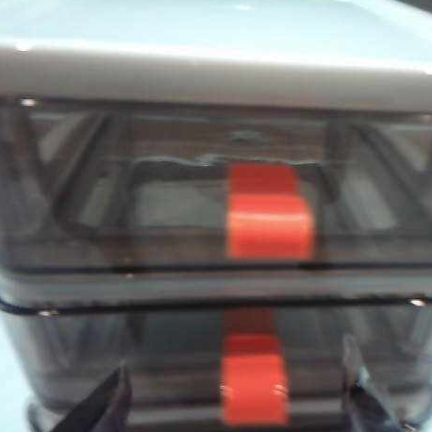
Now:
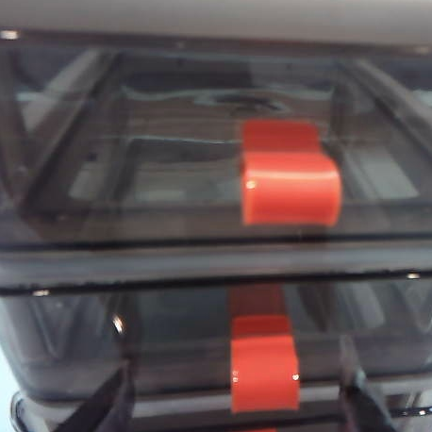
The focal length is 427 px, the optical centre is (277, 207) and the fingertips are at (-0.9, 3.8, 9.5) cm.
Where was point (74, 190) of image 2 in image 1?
[85, 211]
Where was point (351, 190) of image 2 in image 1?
[343, 214]
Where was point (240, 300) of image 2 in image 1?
[232, 319]
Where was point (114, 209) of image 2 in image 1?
[118, 236]
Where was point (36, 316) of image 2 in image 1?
[48, 332]
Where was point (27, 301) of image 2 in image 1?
[41, 318]
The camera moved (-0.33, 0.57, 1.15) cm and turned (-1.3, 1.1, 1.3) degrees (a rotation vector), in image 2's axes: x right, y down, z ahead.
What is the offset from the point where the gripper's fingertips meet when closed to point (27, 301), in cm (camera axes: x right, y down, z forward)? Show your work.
Match in image 1: (41, 318)
Lens distortion: small
Corrected for the turn = (41, 318) rotated by (1.3, -1.1, -1.3) degrees = (34, 314)
Parallax in y = 314 - 301 = 13 px
Pixels from centre = 314 - 207 = 107 px
Depth = (focal length · move down - pixels from centre · move ahead) / parallax = (427 · 0.57 - 107 · 1.15) / 13 = (243.39 - 123.05) / 13 = 120.34 / 13 = 9.3 cm
Right of the camera = (x - centre x) · depth / focal length = (27 - 277) · 9.3 / 427 = -5.4 cm
Down from the camera = (y - centre y) · depth / focal length = (301 - 207) · 9.3 / 427 = 2.0 cm
From the fingertips = (right, down, depth) - fingertips = (-5.4, 2.0, 9.3) - (-0.9, 3.8, 9.5) = (-4.5, -1.8, -0.2) cm
Would the fingertips close on that exact spot? maybe
